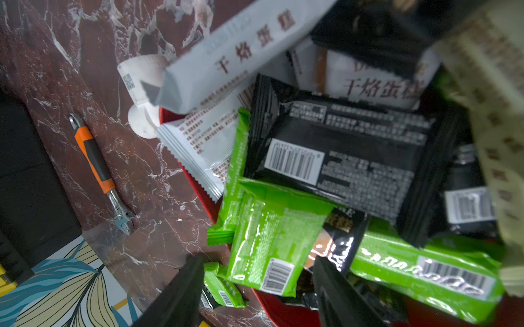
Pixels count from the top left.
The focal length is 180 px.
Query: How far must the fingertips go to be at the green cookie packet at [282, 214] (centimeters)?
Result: 2.8 cm.
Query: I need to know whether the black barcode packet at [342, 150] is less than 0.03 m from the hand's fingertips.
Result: No.
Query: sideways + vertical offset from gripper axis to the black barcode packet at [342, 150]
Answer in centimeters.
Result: Right by 3.7 cm, up by 5.5 cm.
